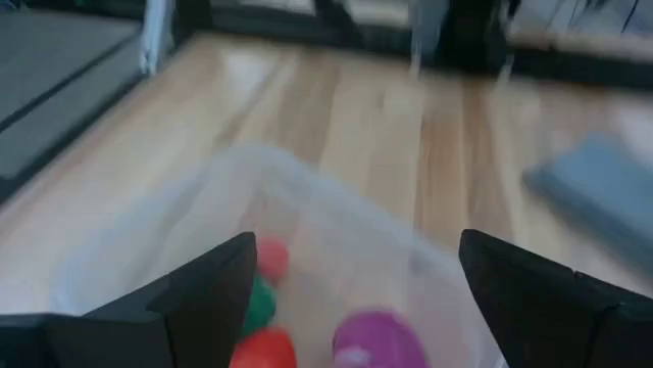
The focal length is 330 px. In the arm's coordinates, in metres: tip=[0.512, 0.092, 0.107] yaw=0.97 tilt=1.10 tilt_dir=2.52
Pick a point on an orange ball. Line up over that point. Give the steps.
Orange ball: at (266, 351)
Going straight down, the gripper lands at: (339, 327)
Offset right in the image ≈ -0.035 m
Offset up in the image ≈ -0.011 m
Image right, in the arm's axes = (cos(yaw), sin(yaw)) = (cos(0.97), sin(0.97)) = (0.565, 0.825)
Image up, in the arm's axes = (-sin(yaw), cos(yaw)) = (-0.825, 0.565)
Move = offset right × image right + offset up × image up = -0.035 × (0.565, 0.825) + (-0.011) × (-0.825, 0.565) = (-0.011, -0.035) m
Target = tip + move = (0.512, 0.092) + (-0.011, -0.035) = (0.501, 0.057) m
Length of the move = √((-0.011)² + (-0.035)²) = 0.037 m
Lined up before the move (within 0.02 m)? 0.037 ≥ 0.02, so no
